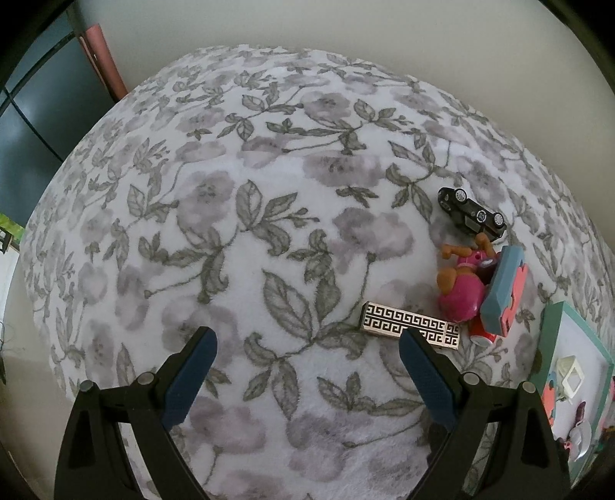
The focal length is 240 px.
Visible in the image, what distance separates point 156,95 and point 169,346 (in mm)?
455

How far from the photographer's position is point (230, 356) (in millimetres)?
160

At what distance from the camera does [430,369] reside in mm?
78

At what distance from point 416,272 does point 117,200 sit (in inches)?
13.11

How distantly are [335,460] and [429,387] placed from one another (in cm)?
11.5

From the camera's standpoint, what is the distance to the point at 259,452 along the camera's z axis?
0.439 ft

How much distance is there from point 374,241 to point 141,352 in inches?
8.75

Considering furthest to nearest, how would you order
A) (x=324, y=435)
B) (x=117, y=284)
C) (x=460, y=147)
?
(x=460, y=147)
(x=117, y=284)
(x=324, y=435)

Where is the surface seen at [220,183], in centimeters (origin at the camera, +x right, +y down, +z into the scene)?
(-8.3, -7.8, 20.8)

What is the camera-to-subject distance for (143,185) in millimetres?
217

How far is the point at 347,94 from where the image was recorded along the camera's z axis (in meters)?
0.26

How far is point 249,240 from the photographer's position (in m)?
0.19

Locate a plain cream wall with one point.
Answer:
(346, 27)

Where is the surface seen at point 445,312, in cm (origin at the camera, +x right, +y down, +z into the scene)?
(10.2, 3.5, 15.0)

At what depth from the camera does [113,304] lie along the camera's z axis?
0.17 m

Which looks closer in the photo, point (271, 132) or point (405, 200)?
point (405, 200)

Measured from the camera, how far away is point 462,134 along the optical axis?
0.759 feet

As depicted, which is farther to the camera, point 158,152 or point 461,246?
point 158,152

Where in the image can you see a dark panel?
(39,125)

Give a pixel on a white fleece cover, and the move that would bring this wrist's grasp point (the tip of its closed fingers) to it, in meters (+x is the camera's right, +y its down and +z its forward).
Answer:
(269, 238), offset (-0.030, -0.056, 0.058)
